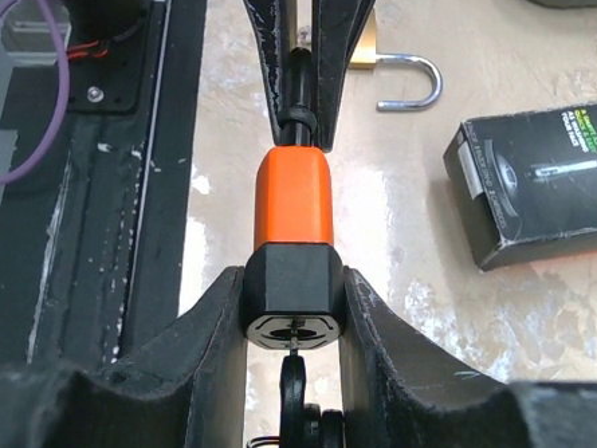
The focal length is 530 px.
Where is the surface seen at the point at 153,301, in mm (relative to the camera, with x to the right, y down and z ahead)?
(-110, 59, 403)

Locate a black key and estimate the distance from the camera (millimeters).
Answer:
(293,403), 114 millimeters

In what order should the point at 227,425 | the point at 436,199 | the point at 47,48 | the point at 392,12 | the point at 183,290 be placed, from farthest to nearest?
the point at 392,12 > the point at 47,48 > the point at 436,199 > the point at 183,290 > the point at 227,425

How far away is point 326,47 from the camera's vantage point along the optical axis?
0.472 ft

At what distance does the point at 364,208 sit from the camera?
43.1cm

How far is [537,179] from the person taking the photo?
1.174 ft

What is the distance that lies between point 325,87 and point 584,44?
1.492ft

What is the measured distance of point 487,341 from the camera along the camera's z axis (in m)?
0.392

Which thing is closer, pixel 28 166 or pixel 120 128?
pixel 28 166

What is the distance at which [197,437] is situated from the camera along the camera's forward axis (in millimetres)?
64

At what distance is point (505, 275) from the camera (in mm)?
411

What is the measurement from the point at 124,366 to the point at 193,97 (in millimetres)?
419

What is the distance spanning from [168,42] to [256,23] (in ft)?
1.272

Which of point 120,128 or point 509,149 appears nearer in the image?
point 509,149

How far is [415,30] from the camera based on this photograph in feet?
1.643

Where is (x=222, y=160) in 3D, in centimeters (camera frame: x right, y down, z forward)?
(-6.5, -5.4, 44.7)

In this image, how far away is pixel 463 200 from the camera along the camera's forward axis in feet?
1.273

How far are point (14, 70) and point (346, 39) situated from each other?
1.424 feet
